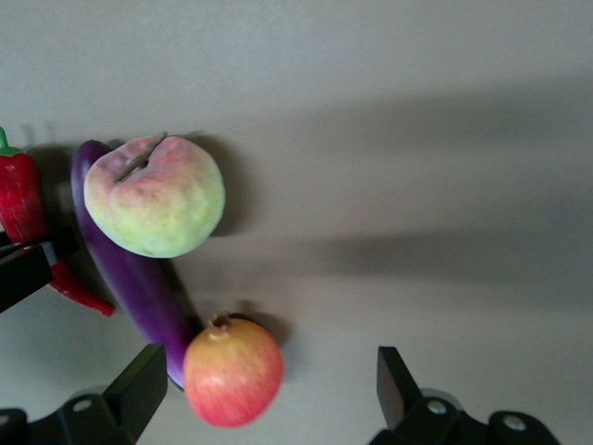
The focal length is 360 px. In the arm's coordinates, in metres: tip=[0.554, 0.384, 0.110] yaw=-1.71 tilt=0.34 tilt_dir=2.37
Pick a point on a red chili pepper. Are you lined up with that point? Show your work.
Red chili pepper: pixel (23, 220)
Where the gripper would land: (313, 248)
Offset right in the image ≈ -0.219 m
Offset up in the image ≈ 0.020 m
Image right, in the arm's axes = (cos(yaw), sin(yaw)) = (cos(-1.71), sin(-1.71)) = (-0.139, -0.990)
Image up, in the arm's axes = (-sin(yaw), cos(yaw)) = (0.990, -0.139)
Move = offset right × image right + offset up × image up = -0.219 × (-0.139, -0.990) + 0.020 × (0.990, -0.139) = (0.050, 0.214) m
Target = tip + move = (0.554, 0.384) + (0.050, 0.214) = (0.604, 0.598) m
Length of the move = √(0.050² + 0.214²) = 0.220 m
Lined up (within 0.02 m)? 0.220 ≥ 0.02, so no
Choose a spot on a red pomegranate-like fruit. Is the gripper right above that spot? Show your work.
Red pomegranate-like fruit: pixel (233, 363)
Where the gripper would land: (313, 248)
Offset right in the image ≈ -0.047 m
Offset up in the image ≈ -0.068 m
Image right, in the arm's axes = (cos(yaw), sin(yaw)) = (cos(-1.71), sin(-1.71)) = (-0.139, -0.990)
Image up, in the arm's axes = (-sin(yaw), cos(yaw)) = (0.990, -0.139)
Move = offset right × image right + offset up × image up = -0.047 × (-0.139, -0.990) + (-0.068) × (0.990, -0.139) = (-0.061, 0.056) m
Target = tip + move = (0.554, 0.384) + (-0.061, 0.056) = (0.493, 0.440) m
Length of the move = √((-0.061)² + 0.056²) = 0.083 m
Lined up (within 0.02 m)? 0.083 ≥ 0.02, so no
